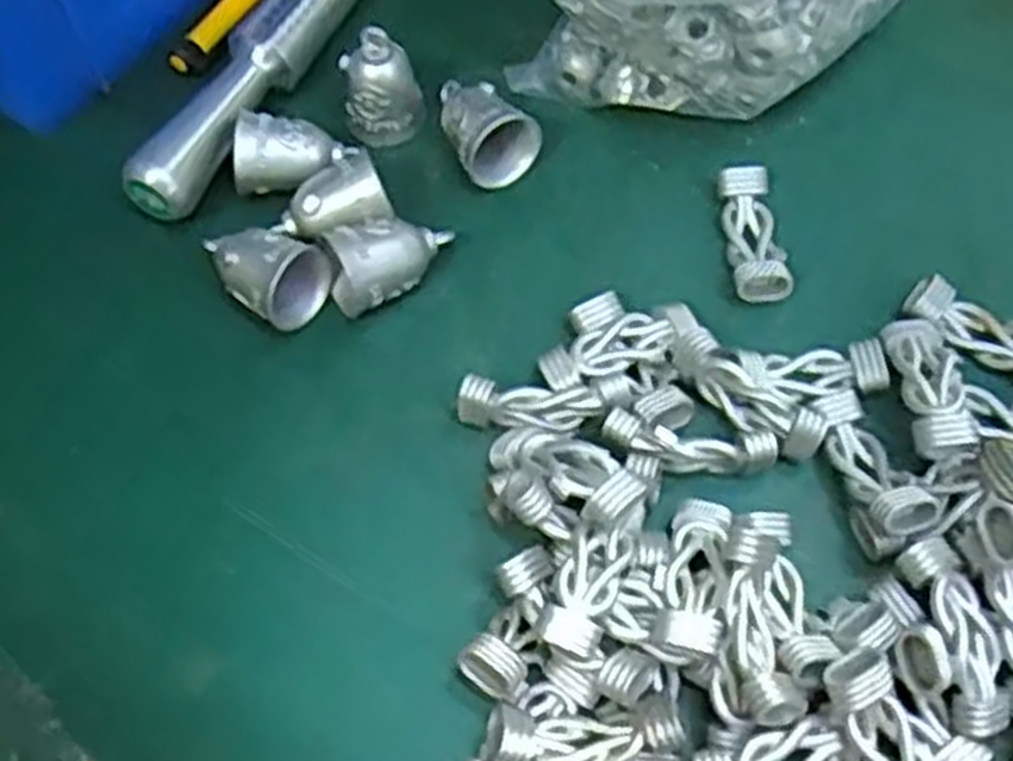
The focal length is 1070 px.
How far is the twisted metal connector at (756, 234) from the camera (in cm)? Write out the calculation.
Endpoints: (734, 166), (768, 302)
Physical span ~ 4.2 cm
Span in pixels = sqrt((768 - 734)**2 + (302 - 166)**2) = 140 px
Depth = focal length * physical span / span in pixels = 1070 * 4.2 / 140 = 32.1 cm
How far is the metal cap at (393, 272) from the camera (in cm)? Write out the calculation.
Endpoints: (319, 238), (454, 237)
Physical span ~ 3.9 cm
Span in pixels = sqrt((454 - 319)**2 + (238 - 237)**2) = 135 px
Depth = focal length * physical span / span in pixels = 1070 * 3.9 / 135 = 30.9 cm
